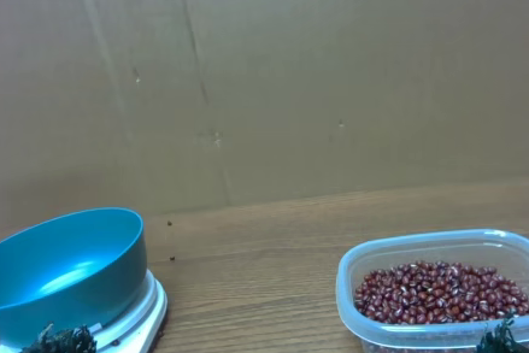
Prompt: Suppose a half-photo thumbnail must include the part of the scale at pixel 125,340. Which half, right or left, should it show? Format: JSON
Response: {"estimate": "left"}

Prompt: To find the scale at pixel 125,340 in a copy of this photo flipped top-to-bottom, should you look on the right or left? Format: JSON
Response: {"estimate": "left"}

